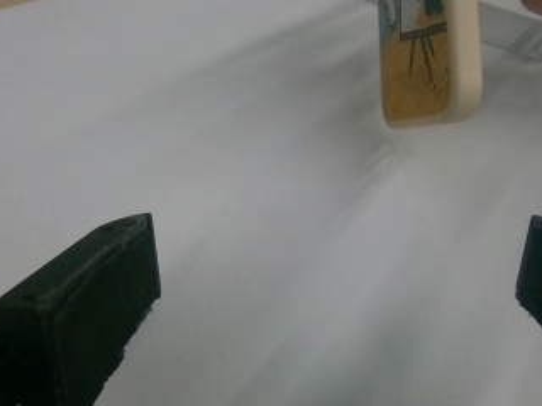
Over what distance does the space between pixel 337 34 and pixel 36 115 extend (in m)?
0.235

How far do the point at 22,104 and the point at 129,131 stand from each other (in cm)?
7.4

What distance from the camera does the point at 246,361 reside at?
143 millimetres

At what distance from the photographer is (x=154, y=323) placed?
152mm

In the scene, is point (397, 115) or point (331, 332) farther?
point (397, 115)

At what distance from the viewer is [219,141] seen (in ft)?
0.734

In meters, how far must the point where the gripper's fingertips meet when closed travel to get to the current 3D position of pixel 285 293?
0.060

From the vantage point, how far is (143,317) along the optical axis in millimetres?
83

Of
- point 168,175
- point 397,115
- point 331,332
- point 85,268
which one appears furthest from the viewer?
point 168,175

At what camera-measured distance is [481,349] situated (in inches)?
5.68

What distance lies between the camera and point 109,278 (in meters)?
0.071

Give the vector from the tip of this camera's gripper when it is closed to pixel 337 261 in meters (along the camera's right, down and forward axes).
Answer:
(0.011, 0.020, 0.059)

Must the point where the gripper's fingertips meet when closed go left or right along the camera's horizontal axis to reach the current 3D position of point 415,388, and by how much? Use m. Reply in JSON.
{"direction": "right", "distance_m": 0.035}

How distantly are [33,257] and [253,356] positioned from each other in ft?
0.356

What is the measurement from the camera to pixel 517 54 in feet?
0.993

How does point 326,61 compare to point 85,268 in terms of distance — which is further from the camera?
point 326,61

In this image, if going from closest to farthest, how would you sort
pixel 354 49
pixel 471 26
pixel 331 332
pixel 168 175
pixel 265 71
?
pixel 471 26
pixel 331 332
pixel 168 175
pixel 265 71
pixel 354 49

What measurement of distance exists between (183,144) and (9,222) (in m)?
0.092

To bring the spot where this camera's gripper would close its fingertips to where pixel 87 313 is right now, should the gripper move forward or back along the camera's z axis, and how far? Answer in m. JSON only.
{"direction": "back", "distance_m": 0.048}

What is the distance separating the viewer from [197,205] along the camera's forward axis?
0.192 meters

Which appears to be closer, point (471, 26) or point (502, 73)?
point (471, 26)

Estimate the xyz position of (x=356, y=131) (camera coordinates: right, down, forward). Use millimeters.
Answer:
(55, -46, 232)

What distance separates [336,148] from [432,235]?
77 millimetres

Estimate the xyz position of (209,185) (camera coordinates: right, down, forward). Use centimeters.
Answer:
(-3.3, -1.0, 20.1)

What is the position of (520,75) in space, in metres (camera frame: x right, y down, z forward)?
(0.205, -0.105, 0.283)

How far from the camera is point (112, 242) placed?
0.245 feet

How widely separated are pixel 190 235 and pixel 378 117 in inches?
5.75
